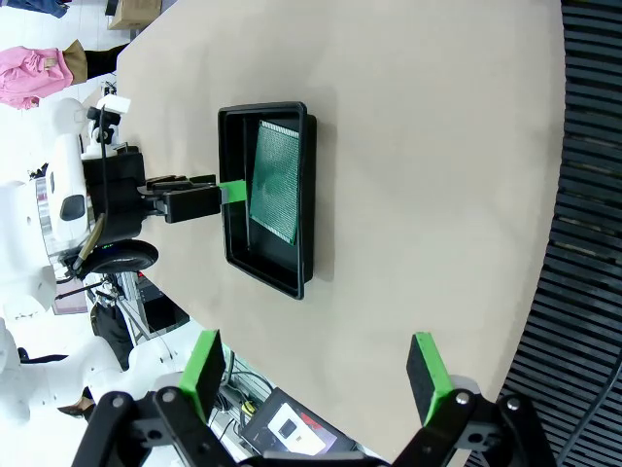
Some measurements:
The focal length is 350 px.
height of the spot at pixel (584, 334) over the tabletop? 0.021 m
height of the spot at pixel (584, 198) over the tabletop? 0.020 m
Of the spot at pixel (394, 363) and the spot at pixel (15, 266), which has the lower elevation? The spot at pixel (394, 363)
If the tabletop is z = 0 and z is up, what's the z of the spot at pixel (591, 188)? 0.022 m
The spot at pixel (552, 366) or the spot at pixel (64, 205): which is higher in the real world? The spot at pixel (64, 205)
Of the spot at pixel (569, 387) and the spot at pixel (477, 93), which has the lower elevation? The spot at pixel (477, 93)
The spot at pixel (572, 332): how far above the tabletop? 0.021 m
